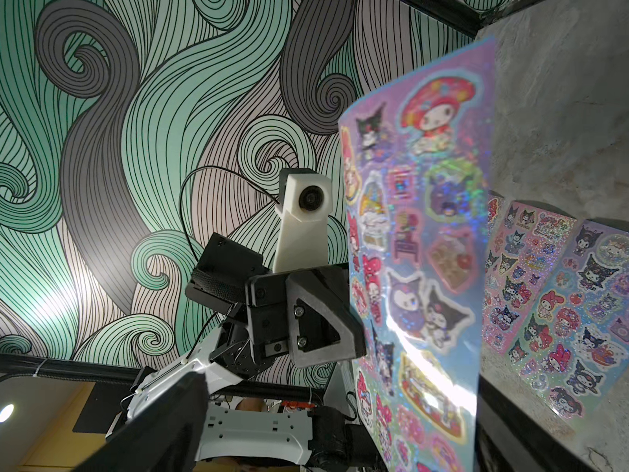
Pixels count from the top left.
[request] Of the surface at (423, 442) and the surface at (103, 66), which lies nearer to the camera?
[reply] The nearer one is the surface at (423, 442).
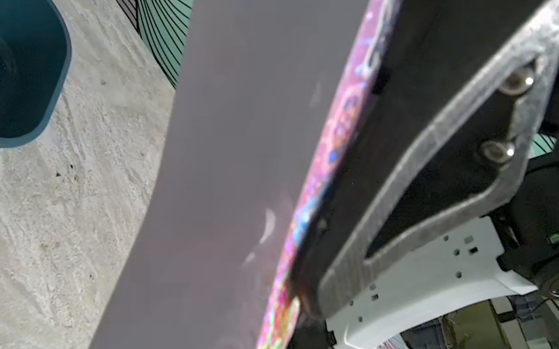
[request] Of the surface at (267, 331) and the surface at (104, 223), which lies nearer to the camera?
[reply] The nearer one is the surface at (267, 331).
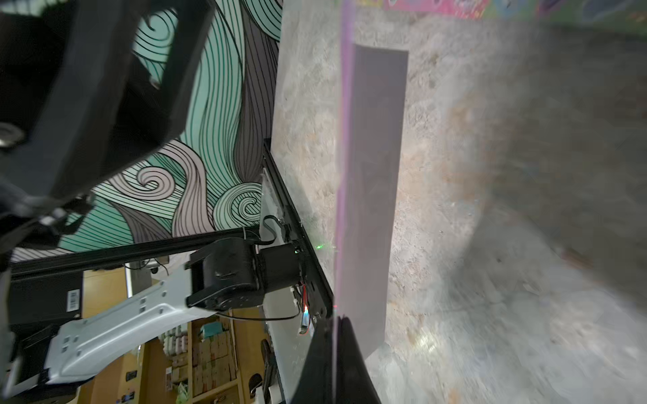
[request] Of the surface at (207, 100) and the surface at (494, 351), which lies nearer to the camera?
[reply] The nearer one is the surface at (494, 351).
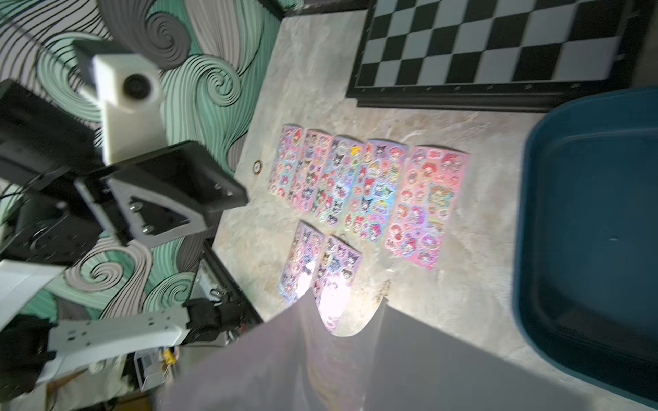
[request] Of the surface at (558, 189) and the surface at (459, 204), which lies nearer to the camera?
[reply] The nearer one is the surface at (558, 189).
